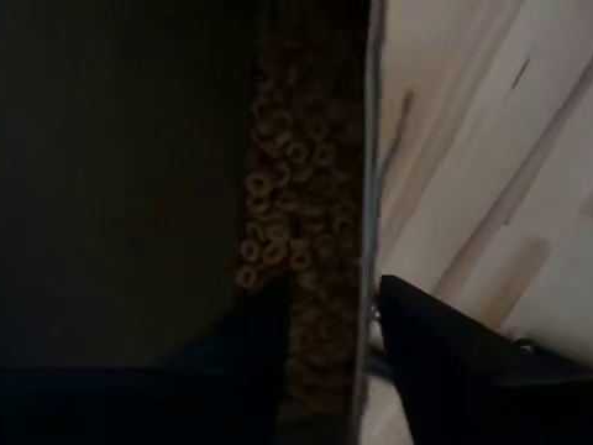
<question>How far is it from the surface at (515, 211) over to the surface at (403, 94) in cm? Roughly is fine.</question>
<answer>13 cm.</answer>
<question>How far is it from the surface at (587, 166) over to the surface at (491, 120) in cm? Roughly is fine.</question>
<answer>8 cm.</answer>
<question>How far is it from the surface at (577, 344) over to the surface at (571, 41) in cm? Roughly is fine.</question>
<answer>25 cm.</answer>
<question>Depth to the surface at (491, 120), please. I need it in cm. Roughly is fine.</question>
<answer>30 cm.</answer>
<question>How far back from the lens is the surface at (571, 41) in cm? Roughly is fine.</question>
<answer>27 cm.</answer>
<question>What's the distance from my viewpoint to the surface at (403, 94) in cm? Roughly is fine.</question>
<answer>31 cm.</answer>
<question>Give me the range from the camera to the surface at (515, 211). I need it in cm. Roughly is fine.</question>
<answer>32 cm.</answer>
